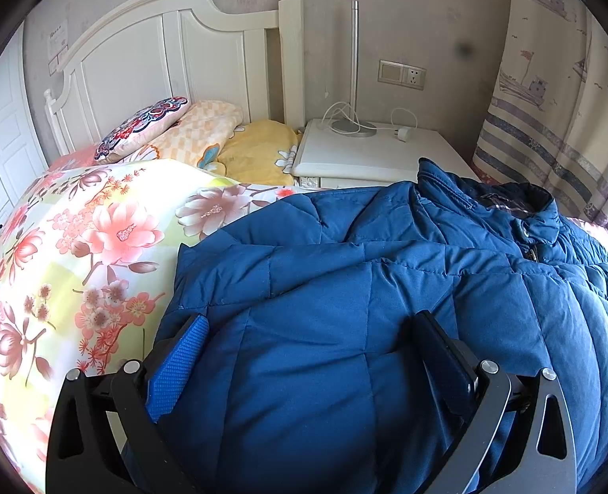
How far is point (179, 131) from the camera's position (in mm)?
580

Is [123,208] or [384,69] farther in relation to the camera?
[384,69]

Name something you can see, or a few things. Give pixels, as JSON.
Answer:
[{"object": "bed", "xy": [91, 243]}]

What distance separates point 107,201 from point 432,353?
299 mm

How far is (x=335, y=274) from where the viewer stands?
121 millimetres

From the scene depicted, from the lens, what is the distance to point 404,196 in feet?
0.646

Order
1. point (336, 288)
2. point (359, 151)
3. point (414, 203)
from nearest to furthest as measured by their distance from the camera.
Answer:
point (336, 288), point (414, 203), point (359, 151)

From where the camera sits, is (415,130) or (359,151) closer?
(359,151)

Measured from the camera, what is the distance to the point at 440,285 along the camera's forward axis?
12.2 cm

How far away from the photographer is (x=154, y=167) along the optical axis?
0.239m

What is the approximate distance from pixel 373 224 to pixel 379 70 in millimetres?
803

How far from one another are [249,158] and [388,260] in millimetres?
591

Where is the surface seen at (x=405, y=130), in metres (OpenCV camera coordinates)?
(0.325, -0.376, 0.677)

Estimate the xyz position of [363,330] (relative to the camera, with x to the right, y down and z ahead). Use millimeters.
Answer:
(27, 38, 106)

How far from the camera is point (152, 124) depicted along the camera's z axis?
1.752ft

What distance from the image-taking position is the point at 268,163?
609 millimetres

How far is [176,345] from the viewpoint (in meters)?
0.083

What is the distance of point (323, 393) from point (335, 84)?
898 millimetres
